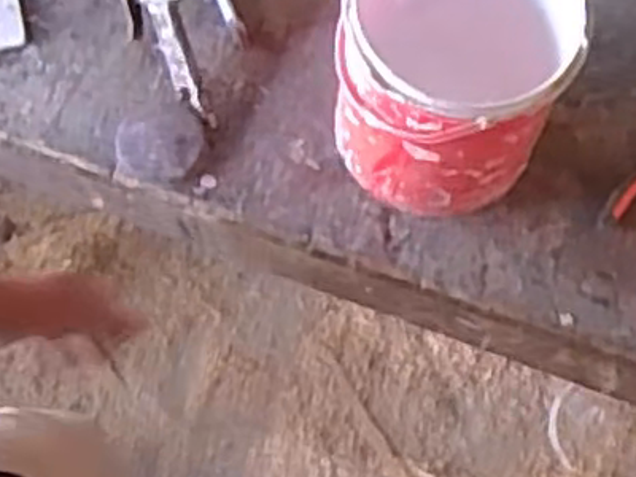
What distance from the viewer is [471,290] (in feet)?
2.93

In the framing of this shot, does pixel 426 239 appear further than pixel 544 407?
No

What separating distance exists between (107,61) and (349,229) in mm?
276

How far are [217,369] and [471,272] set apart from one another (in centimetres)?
85.1

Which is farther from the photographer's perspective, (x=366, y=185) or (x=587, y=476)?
(x=587, y=476)

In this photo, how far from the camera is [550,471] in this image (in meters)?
1.63

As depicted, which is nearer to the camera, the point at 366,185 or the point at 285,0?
the point at 366,185

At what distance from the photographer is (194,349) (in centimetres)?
168.7

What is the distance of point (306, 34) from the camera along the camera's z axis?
3.262 ft

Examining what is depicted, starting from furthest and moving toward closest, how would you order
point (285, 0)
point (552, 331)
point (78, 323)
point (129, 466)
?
point (129, 466) > point (285, 0) > point (552, 331) > point (78, 323)

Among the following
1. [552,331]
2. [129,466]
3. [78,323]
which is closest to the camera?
[78,323]

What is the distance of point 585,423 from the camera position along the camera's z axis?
5.444ft

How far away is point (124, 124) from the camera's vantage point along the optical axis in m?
0.92

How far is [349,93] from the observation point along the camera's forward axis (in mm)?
817

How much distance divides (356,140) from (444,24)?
0.410 feet

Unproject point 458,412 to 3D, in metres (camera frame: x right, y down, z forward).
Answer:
(0.220, 0.272, 1.663)

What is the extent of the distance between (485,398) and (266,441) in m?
0.35

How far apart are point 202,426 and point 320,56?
832 mm

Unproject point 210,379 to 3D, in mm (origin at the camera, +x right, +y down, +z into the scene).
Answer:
(-170, 222, 1674)

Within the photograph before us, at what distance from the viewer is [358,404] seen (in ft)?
5.47

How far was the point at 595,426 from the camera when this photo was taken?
5.436 feet

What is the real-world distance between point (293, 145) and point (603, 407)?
93.5 cm

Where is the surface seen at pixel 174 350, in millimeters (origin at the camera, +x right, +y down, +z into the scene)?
(-230, 178, 1684)
